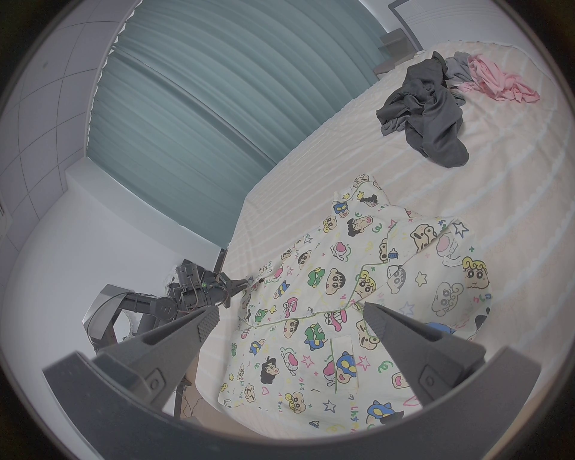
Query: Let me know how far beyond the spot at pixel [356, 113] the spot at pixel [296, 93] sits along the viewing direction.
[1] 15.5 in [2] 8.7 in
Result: 1
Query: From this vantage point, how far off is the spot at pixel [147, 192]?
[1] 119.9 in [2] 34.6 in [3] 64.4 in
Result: 3
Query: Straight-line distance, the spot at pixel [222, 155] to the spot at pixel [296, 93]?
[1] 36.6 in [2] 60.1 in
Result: 1
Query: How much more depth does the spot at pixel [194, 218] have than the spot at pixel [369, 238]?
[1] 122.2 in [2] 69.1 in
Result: 2
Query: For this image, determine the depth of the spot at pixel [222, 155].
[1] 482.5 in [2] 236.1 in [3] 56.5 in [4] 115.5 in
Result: 3
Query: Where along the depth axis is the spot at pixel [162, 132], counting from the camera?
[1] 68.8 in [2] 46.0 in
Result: 2
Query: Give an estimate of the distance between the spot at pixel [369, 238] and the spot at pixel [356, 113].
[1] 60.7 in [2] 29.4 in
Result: 2
